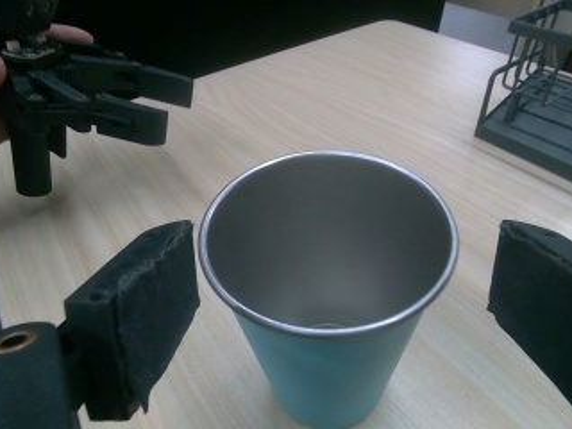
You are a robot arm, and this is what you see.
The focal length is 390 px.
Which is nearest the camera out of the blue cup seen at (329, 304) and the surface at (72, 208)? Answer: The blue cup seen at (329, 304).
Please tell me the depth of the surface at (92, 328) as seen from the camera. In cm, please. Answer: Approx. 6.4 centimetres.
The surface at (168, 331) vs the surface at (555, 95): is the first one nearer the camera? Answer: Yes.
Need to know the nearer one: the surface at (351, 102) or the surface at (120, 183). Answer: The surface at (120, 183).
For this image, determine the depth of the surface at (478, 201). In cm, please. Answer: Approx. 30.2 centimetres.
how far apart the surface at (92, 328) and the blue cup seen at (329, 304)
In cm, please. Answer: Approx. 16.4 centimetres.
